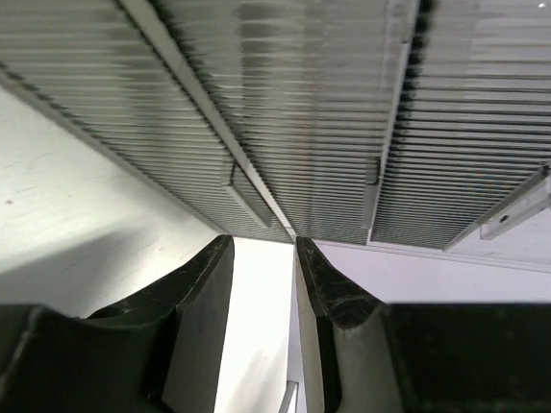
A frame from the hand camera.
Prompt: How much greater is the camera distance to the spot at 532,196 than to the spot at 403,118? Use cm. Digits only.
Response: 2.5

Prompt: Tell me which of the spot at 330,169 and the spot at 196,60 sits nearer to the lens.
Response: spot at 196,60

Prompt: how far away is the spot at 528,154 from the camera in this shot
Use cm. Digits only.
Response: 11.3

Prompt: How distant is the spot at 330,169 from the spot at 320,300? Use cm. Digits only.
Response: 6.8

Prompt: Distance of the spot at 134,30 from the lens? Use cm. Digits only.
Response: 7.7

